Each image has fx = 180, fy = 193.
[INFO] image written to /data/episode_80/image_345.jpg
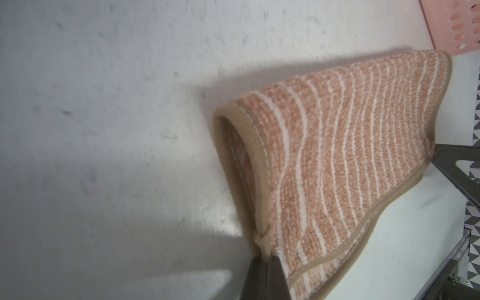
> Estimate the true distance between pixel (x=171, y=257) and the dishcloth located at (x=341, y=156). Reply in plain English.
As the crow flies, pixel (x=171, y=257) to the dishcloth located at (x=341, y=156) is 4.4 inches.
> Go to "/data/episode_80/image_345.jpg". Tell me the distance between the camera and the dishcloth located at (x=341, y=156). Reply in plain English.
The estimated depth of the dishcloth located at (x=341, y=156) from the camera is 4.6 inches.
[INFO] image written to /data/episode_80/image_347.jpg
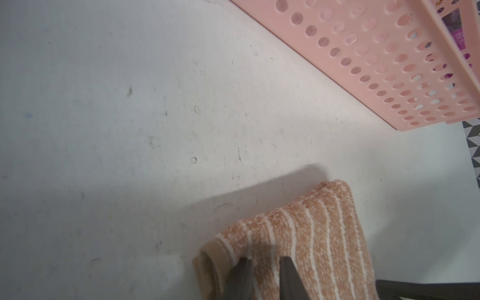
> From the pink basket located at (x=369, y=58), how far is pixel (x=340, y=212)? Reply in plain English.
A string stretched from the pink basket located at (x=369, y=58) to pixel (x=340, y=212) would measure 5.0 inches.
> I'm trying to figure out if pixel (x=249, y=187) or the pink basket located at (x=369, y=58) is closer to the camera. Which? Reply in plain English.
Comparing pixel (x=249, y=187) and the pink basket located at (x=369, y=58), the smaller distance from the camera belongs to pixel (x=249, y=187).
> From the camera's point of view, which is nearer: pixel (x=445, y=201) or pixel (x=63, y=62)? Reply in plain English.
Pixel (x=445, y=201) and pixel (x=63, y=62) differ in depth, and the closer of them is pixel (x=63, y=62).
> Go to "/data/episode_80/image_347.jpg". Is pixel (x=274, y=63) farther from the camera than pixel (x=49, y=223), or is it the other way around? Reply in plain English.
Between pixel (x=274, y=63) and pixel (x=49, y=223), the object deeper in the scene is pixel (x=274, y=63).
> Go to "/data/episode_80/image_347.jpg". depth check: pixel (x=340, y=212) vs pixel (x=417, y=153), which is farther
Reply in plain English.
In terms of distance to the camera, between pixel (x=340, y=212) and pixel (x=417, y=153) the larger belongs to pixel (x=417, y=153).
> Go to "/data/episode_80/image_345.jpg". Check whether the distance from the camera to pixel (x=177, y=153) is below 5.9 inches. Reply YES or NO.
YES
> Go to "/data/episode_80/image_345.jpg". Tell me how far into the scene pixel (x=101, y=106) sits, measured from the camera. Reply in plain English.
The range from the camera to pixel (x=101, y=106) is 2.5 inches.
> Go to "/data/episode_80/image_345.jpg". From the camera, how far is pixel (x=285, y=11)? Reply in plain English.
Looking through the camera, pixel (x=285, y=11) is about 4.0 inches away.
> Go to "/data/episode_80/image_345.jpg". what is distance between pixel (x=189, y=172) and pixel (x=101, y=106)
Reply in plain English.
The distance from pixel (x=189, y=172) to pixel (x=101, y=106) is 1.5 inches.
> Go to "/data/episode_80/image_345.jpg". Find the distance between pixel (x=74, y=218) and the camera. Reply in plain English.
The distance between the lens and pixel (x=74, y=218) is 2.3 inches.
